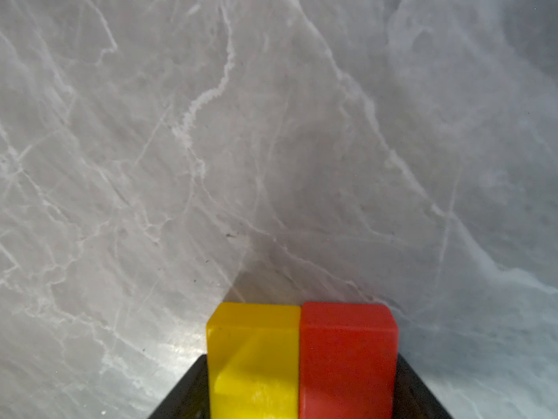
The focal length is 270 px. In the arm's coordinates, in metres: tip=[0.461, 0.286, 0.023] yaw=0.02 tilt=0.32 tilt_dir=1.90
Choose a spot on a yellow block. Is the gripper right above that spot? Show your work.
Yellow block: pixel (253, 380)
Where the gripper would land: (297, 368)
Offset right in the image ≈ -0.013 m
Offset up in the image ≈ 0.003 m
Image right, in the arm's axes = (cos(yaw), sin(yaw)) = (cos(0.02), sin(0.02)) = (1.000, 0.020)
Image up, in the arm's axes = (-sin(yaw), cos(yaw)) = (-0.020, 1.000)
Move = offset right × image right + offset up × image up = -0.013 × (1.000, 0.020) + 0.003 × (-0.020, 1.000) = (-0.013, 0.003) m
Target = tip + move = (0.461, 0.286) + (-0.013, 0.003) = (0.448, 0.289) m
Length of the move = √((-0.013)² + 0.003²) = 0.013 m
Lined up (within 0.02 m)? 0.013 < 0.02, so yes
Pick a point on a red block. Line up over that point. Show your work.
Red block: pixel (346, 371)
Where the gripper would land: (297, 368)
Offset right in the image ≈ 0.016 m
Offset up in the image ≈ 0.008 m
Image right, in the arm's axes = (cos(yaw), sin(yaw)) = (cos(0.02), sin(0.02)) = (1.000, 0.020)
Image up, in the arm's axes = (-sin(yaw), cos(yaw)) = (-0.020, 1.000)
Move = offset right × image right + offset up × image up = 0.016 × (1.000, 0.020) + 0.008 × (-0.020, 1.000) = (0.016, 0.008) m
Target = tip + move = (0.461, 0.286) + (0.016, 0.008) = (0.477, 0.294) m
Length of the move = √(0.016² + 0.008²) = 0.018 m
Lined up before the move (within 0.02 m)? 0.018 < 0.02, so yes
